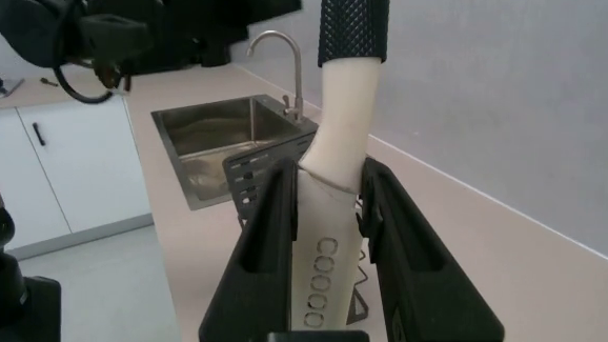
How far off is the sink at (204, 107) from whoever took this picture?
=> Approximately 1.11 m.
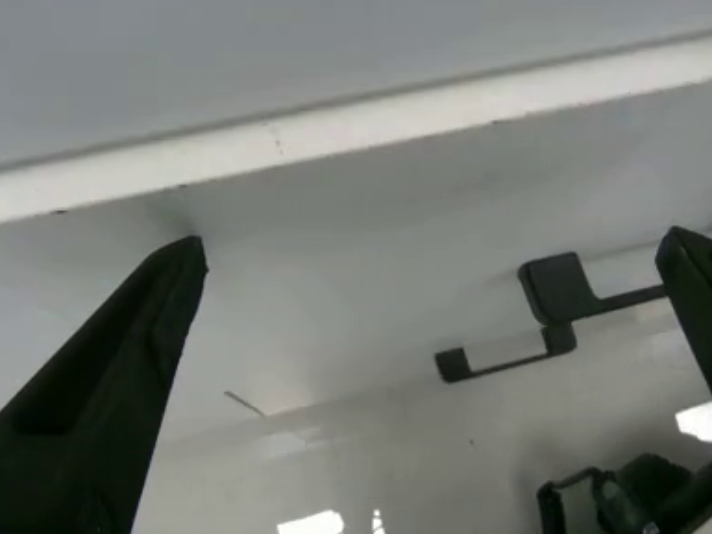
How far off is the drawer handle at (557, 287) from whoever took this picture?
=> Approximately 0.20 m.
